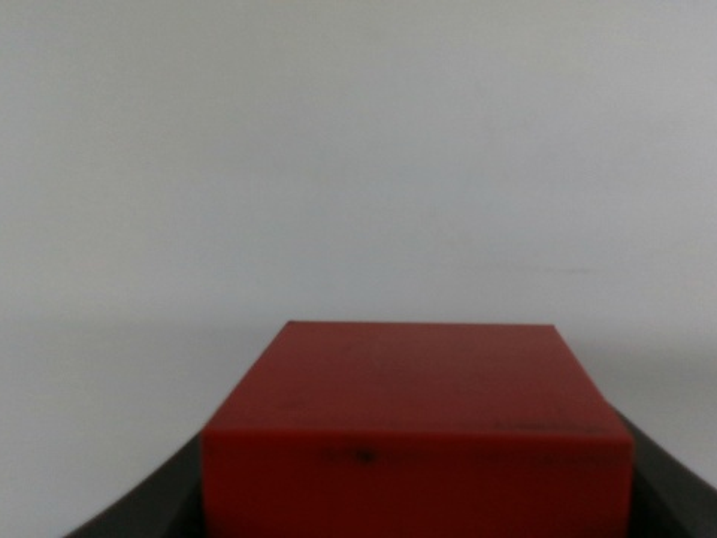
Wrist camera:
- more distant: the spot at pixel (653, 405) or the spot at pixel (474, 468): The spot at pixel (653, 405).
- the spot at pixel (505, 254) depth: 0.178 m.
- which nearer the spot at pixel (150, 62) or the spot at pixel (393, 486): The spot at pixel (393, 486).
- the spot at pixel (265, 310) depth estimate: 0.186 m.
